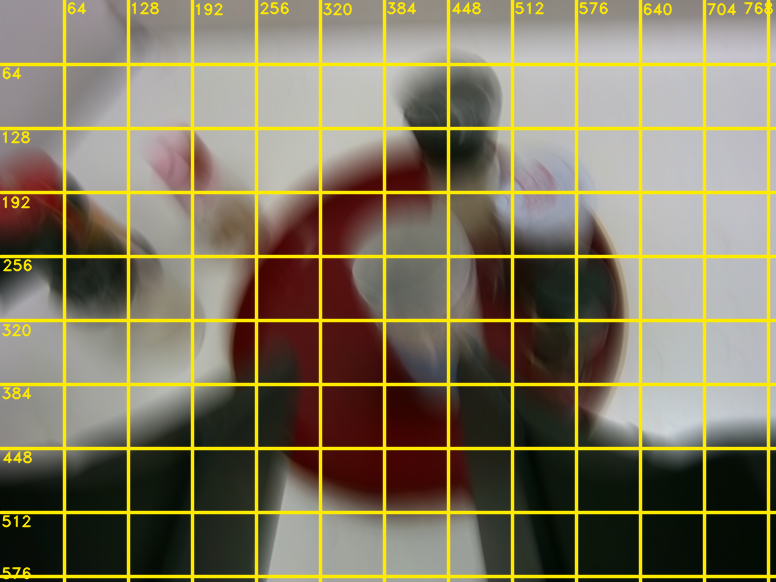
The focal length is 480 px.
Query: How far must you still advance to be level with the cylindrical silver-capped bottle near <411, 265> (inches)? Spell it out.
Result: Three inches.
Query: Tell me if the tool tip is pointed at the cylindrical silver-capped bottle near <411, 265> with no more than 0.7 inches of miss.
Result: No.
